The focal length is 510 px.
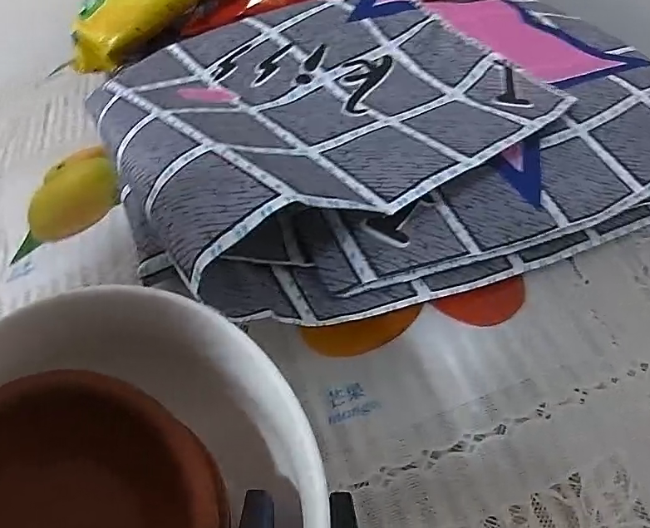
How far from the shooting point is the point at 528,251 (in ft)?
0.57

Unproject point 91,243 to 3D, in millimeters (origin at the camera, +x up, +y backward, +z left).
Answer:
(13, -221, 107)

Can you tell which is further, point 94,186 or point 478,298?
point 94,186

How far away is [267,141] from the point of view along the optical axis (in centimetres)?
17.9

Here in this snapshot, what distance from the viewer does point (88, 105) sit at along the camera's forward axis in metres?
0.23

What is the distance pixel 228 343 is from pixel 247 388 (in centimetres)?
1.1

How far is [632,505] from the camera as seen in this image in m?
0.12

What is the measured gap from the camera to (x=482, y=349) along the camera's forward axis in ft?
0.53

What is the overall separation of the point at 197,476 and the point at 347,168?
11.3cm

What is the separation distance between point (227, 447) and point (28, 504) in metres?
0.05

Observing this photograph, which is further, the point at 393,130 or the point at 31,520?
the point at 393,130

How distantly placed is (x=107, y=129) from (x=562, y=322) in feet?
0.63

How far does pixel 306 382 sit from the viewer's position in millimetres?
162

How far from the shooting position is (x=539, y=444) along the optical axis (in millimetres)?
138

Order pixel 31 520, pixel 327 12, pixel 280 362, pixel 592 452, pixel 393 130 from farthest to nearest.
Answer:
pixel 327 12
pixel 393 130
pixel 280 362
pixel 592 452
pixel 31 520

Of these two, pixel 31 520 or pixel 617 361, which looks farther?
pixel 617 361

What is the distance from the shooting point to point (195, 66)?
23.3 cm

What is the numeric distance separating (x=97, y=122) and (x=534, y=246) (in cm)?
18.7

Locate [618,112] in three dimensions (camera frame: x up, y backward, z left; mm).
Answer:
(73, -193, -127)

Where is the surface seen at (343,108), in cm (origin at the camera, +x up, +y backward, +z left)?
(6.6, -20.9, -0.8)

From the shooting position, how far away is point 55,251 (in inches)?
8.74

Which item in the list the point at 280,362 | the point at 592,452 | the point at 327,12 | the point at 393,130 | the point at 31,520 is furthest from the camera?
the point at 327,12

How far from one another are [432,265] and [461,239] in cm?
1.6
